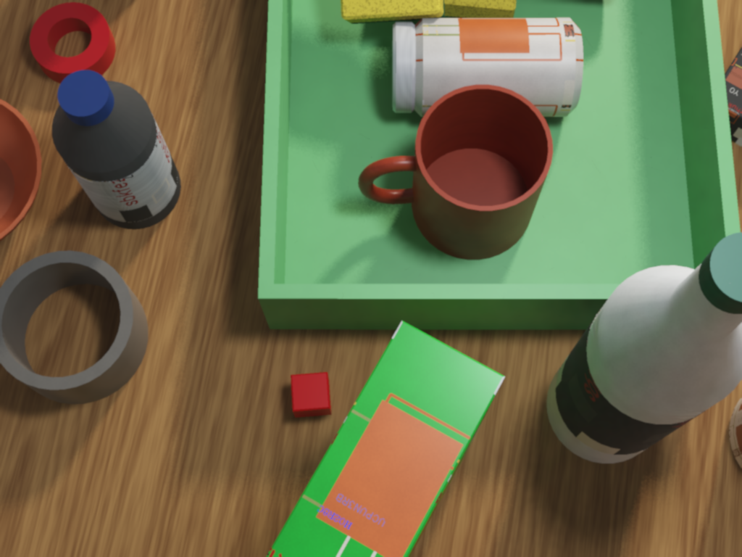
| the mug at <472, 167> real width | 9 centimetres |
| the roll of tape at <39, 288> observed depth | 74 centimetres |
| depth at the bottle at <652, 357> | 52 centimetres |
